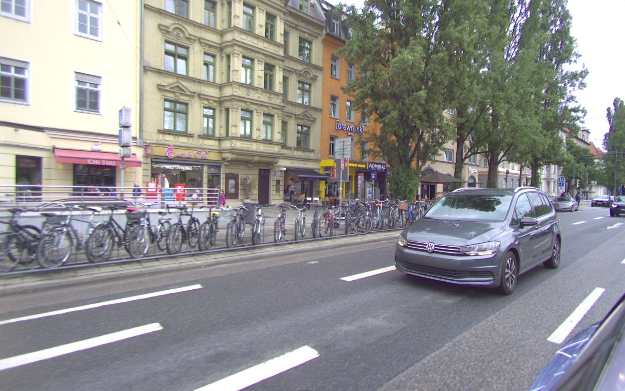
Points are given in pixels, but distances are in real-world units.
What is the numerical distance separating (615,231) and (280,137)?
18.1 meters

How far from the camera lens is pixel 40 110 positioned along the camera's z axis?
50.1 feet

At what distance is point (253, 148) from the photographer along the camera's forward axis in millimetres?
21316

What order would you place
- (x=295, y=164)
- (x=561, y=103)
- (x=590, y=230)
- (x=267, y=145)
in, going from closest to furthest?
(x=590, y=230) → (x=267, y=145) → (x=295, y=164) → (x=561, y=103)

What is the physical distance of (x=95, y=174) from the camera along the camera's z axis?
18.8 m

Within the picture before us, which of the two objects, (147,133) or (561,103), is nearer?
(147,133)

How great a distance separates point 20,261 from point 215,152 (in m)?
15.2

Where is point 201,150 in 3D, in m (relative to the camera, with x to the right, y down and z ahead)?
(-6.67, -2.51, 20.28)

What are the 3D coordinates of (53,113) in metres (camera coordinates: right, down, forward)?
(-12.29, -3.61, 15.59)

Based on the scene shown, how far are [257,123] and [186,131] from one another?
451cm

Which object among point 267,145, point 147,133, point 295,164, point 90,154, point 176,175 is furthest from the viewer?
point 176,175

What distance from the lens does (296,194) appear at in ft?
81.1

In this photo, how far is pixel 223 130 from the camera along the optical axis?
20.9m

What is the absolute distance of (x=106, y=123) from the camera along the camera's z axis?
17.0 m

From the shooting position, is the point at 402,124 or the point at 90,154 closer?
the point at 90,154

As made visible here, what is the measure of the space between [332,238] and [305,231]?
113 cm

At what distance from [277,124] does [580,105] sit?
1445 inches

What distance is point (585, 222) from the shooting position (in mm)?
17213

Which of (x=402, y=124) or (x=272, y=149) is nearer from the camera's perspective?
(x=402, y=124)

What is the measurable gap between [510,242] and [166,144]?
18.3m

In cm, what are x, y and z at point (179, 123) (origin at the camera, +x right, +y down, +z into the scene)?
(-799, -412, 2010)

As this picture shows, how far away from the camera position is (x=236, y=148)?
20.4 metres

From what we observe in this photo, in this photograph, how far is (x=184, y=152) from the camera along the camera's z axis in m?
19.4
